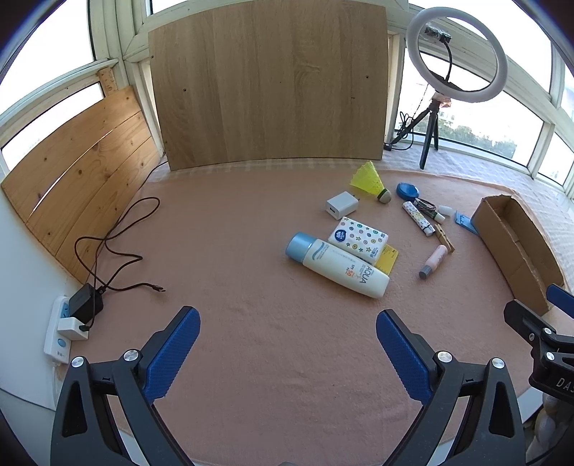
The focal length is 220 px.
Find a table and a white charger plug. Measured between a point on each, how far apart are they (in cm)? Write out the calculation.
Table: pixel (250, 358), depth ≈ 23.2 cm
White charger plug: pixel (342, 205), depth ≈ 35.4 cm
Difference in the image plane ≈ 23.9 cm
Depth difference = 35.4 − 23.2 = 12.2 cm
Distance = √(difference in the image plane² + depth difference²) = √(23.9² + 12.2²) = 26.8 cm
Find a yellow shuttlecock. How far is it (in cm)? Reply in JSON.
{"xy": [371, 180], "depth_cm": 37.6}
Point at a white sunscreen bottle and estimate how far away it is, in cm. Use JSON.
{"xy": [338, 265], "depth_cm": 27.8}
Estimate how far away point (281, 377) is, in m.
0.217
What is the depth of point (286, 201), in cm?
40.1
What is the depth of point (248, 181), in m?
0.449
